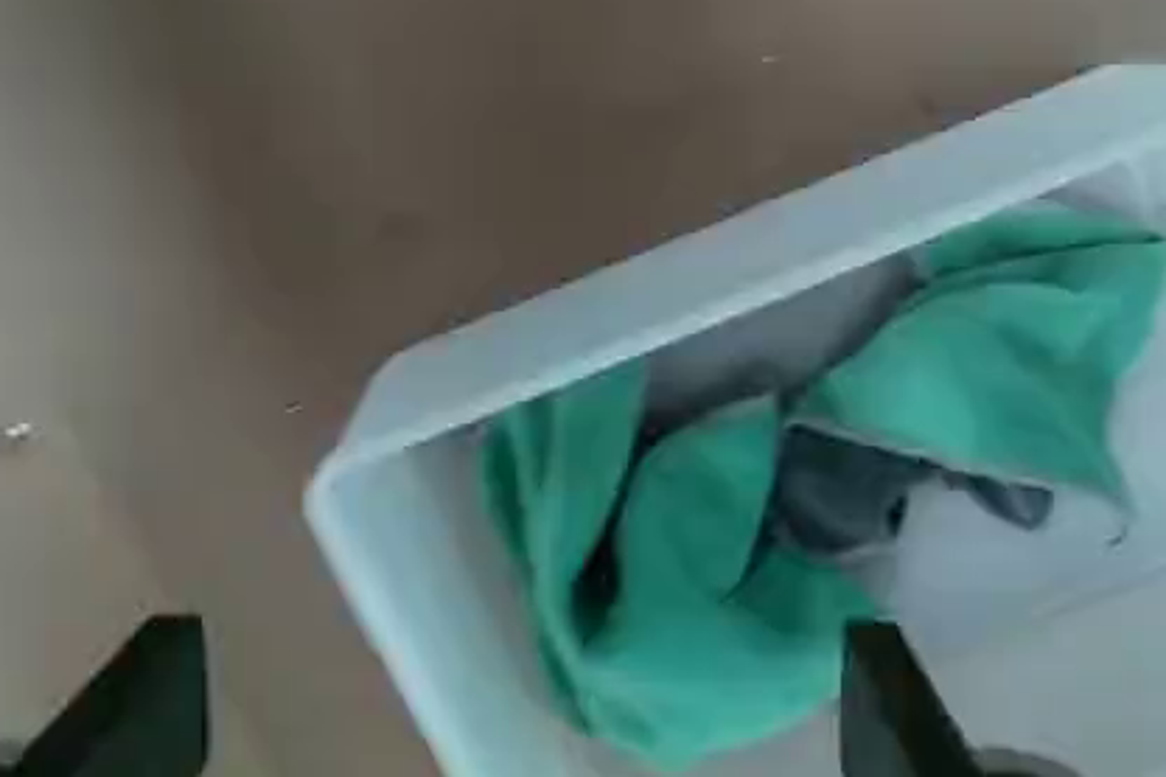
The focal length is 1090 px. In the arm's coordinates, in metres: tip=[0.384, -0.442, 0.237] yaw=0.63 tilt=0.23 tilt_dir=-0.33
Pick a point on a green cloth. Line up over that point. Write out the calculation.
Green cloth: pixel (690, 638)
Spot straight below the gripper: (485, 219)
Offset right in the image ~ 0.064 m
Offset up in the image ~ -0.138 m
Image right, in the arm's axes = (cos(yaw), sin(yaw)) = (cos(0.63), sin(0.63)) = (0.808, 0.589)
Image up, in the arm's axes = (-sin(yaw), cos(yaw)) = (-0.589, 0.808)
Move = offset right * image right + offset up * image up = 0.064 * (0.808, 0.589) + (-0.138) * (-0.589, 0.808) = (0.133, -0.074) m
Goal = tip + move = (0.384, -0.442) + (0.133, -0.074) = (0.517, -0.516) m
Length of the move = sqrt(0.133**2 + (-0.074)**2) = 0.152 m
Lined up before moving (within 0.02 m)? 0.152 >= 0.02, so no
